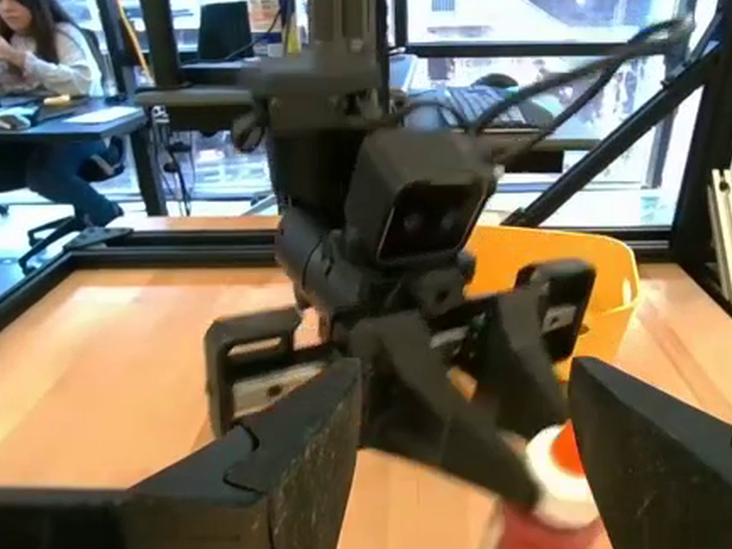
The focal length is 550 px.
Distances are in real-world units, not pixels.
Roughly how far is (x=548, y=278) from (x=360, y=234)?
0.296 feet

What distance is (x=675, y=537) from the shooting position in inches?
2.61

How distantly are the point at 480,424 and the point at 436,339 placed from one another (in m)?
0.053

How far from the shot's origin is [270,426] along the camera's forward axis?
76 mm

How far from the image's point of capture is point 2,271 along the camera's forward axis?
263.2 cm

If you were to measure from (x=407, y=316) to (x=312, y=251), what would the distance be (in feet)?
0.210

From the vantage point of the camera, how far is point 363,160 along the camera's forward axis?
21.3cm

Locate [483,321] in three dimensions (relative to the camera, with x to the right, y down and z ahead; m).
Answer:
(0.051, 0.020, 0.233)

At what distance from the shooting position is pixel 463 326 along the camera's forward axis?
0.234 metres

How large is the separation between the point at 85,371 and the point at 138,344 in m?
0.050

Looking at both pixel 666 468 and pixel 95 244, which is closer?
pixel 666 468

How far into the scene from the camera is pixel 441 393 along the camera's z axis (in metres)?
0.190

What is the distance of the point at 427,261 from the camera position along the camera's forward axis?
0.232 m

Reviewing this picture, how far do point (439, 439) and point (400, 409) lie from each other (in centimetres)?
2.0

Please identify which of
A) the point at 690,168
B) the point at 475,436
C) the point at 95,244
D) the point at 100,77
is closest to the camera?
the point at 475,436

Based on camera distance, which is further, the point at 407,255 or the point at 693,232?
the point at 693,232

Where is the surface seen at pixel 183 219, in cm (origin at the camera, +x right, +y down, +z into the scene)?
(-24.8, -7.5, 77.0)

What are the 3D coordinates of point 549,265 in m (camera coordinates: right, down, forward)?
(0.087, -0.004, 0.254)

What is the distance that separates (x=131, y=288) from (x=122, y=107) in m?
1.644

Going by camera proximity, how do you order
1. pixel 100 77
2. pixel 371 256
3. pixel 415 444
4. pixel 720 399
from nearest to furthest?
pixel 415 444 → pixel 371 256 → pixel 720 399 → pixel 100 77

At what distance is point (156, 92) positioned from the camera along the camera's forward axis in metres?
0.962

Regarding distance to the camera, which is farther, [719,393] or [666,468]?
[719,393]

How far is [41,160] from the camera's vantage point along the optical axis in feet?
6.384
